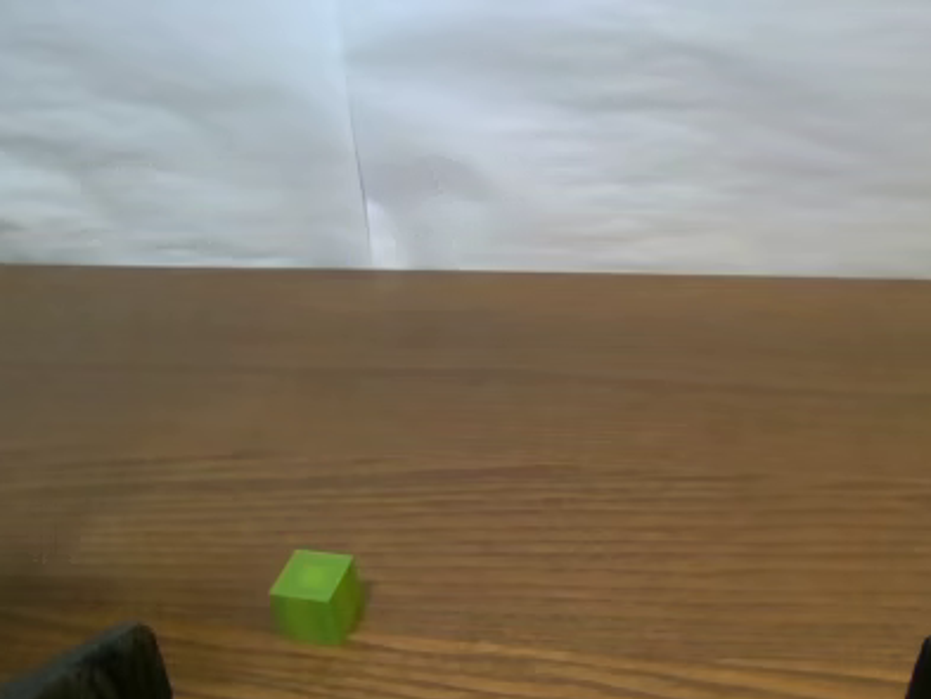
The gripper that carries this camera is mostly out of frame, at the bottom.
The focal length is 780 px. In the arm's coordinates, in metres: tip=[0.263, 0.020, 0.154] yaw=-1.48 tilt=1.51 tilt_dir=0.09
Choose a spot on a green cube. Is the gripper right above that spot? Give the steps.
Green cube: at (316, 595)
Going straight down, the gripper lands: below the image
Error right in the image ≈ -0.096 m
Error up in the image ≈ 0.162 m
Image right, in the arm's axes = (cos(yaw), sin(yaw)) = (cos(-1.48), sin(-1.48)) = (0.091, -0.996)
Image up, in the arm's axes = (-sin(yaw), cos(yaw)) = (0.996, 0.091)
Move = error right × image right + error up × image up = -0.096 × (0.091, -0.996) + 0.162 × (0.996, 0.091) = (0.153, 0.110) m
New position = tip + move = (0.263, 0.020) + (0.153, 0.110) = (0.416, 0.130) m
Distance to move = √(0.153² + 0.110²) = 0.188 m
Lined up (within 0.02 m)? 0.188 ≥ 0.02, so no
